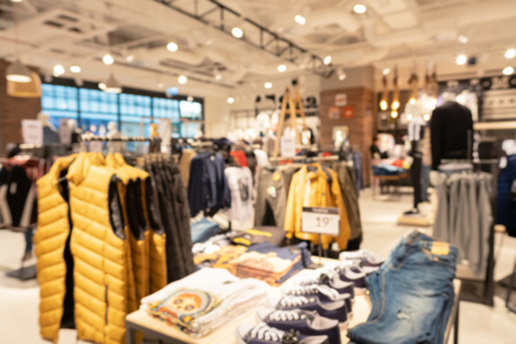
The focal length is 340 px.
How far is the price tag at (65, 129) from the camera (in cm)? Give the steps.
Edges: (66, 118), (64, 144)
Physical span ≈ 27.8 cm
Span in pixels = √((66 - 64)² + (144 - 118)²) = 26 px
Distance = focal length · physical span / span in pixels = 340 · 27.8 / 26 = 363.5 cm
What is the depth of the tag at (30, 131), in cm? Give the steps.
Edges: (35, 119), (35, 146)
Physical span ≈ 28.4 cm
Span in pixels = 146 - 119 = 27 px
Distance = focal length · physical span / span in pixels = 340 · 28.4 / 27 = 357.6 cm
